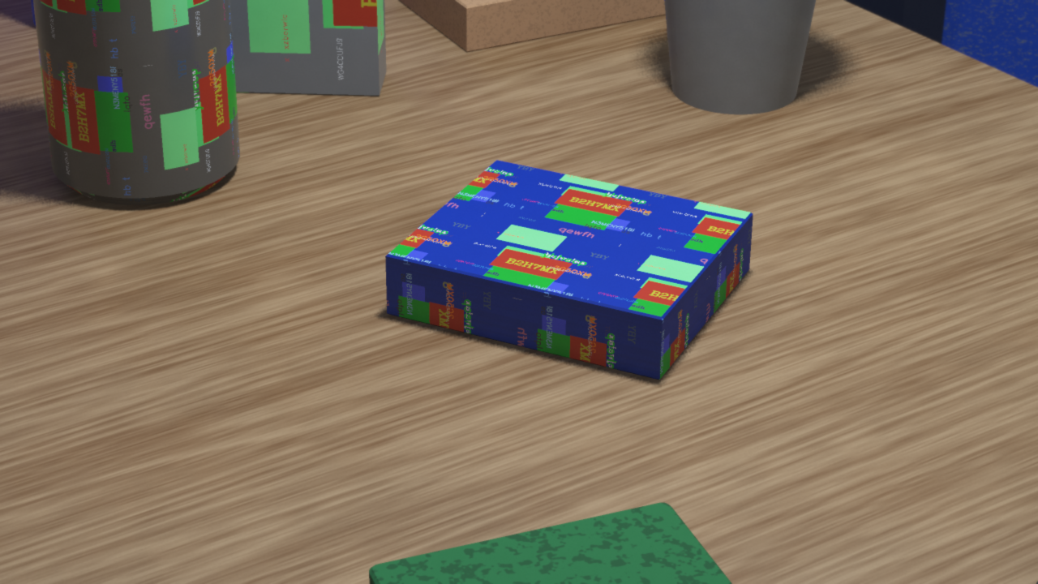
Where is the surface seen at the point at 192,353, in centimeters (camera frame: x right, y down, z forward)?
(-11.9, 2.2, 76.2)

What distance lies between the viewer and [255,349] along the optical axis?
76.4cm

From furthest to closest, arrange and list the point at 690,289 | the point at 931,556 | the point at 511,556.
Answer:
1. the point at 690,289
2. the point at 931,556
3. the point at 511,556

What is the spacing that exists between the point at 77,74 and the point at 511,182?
0.180 meters

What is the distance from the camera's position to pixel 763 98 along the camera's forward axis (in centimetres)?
95.2

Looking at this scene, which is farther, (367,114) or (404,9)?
(404,9)

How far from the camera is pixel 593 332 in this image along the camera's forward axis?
2.457 ft

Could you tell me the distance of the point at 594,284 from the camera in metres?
0.755

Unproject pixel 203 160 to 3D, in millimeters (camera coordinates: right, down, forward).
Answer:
(-131, -55, 866)

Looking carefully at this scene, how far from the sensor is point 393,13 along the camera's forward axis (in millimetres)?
1065

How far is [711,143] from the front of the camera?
0.927 m

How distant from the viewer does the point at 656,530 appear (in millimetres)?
621

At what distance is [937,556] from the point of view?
2.143ft

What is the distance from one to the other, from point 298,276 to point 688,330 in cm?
15.8

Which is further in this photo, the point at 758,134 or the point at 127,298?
the point at 758,134

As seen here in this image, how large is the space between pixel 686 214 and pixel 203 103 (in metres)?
0.206

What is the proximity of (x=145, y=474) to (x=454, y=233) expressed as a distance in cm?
16.3
